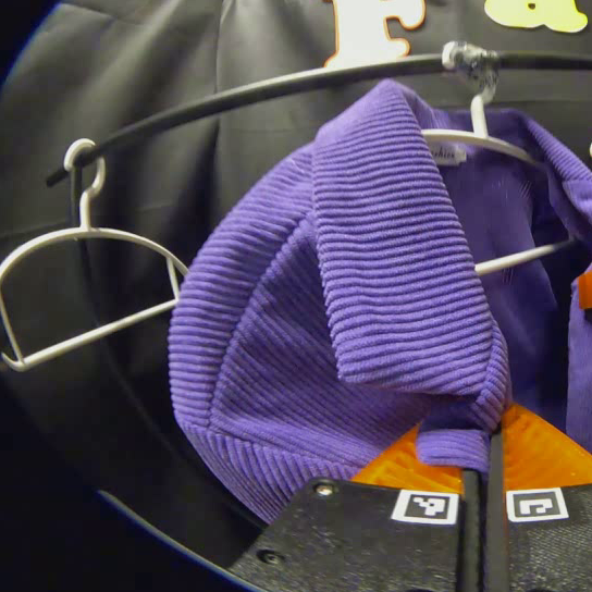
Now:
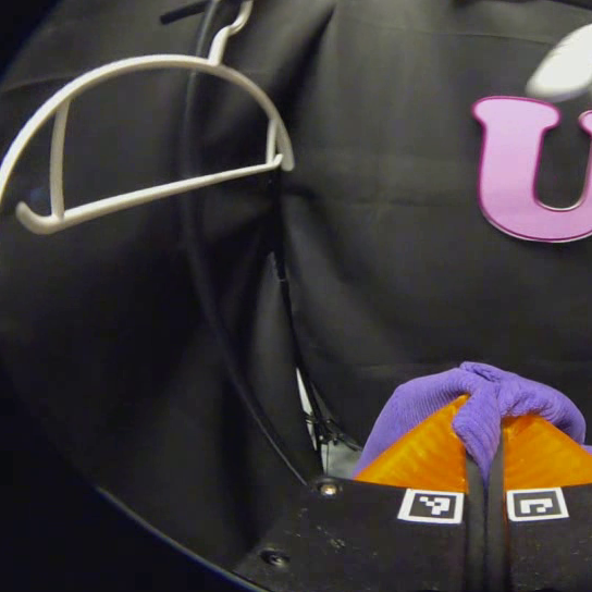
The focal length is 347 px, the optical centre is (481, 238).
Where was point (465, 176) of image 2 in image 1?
hidden
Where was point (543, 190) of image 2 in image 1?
hidden
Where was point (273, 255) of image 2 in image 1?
hidden
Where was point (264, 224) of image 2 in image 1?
hidden
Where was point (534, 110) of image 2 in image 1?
hidden
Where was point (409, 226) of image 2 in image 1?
hidden
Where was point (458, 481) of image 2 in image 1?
on the gripper
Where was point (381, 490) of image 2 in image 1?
on the gripper
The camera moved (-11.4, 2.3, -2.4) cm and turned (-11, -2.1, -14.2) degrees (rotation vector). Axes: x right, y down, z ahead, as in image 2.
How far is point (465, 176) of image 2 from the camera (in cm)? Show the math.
Match in image 1: hidden, so can't triangulate
Depth by eye ≈ 58.7 cm
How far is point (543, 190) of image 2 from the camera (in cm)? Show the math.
Match in image 1: hidden, so can't triangulate
Depth by eye ≈ 61.3 cm
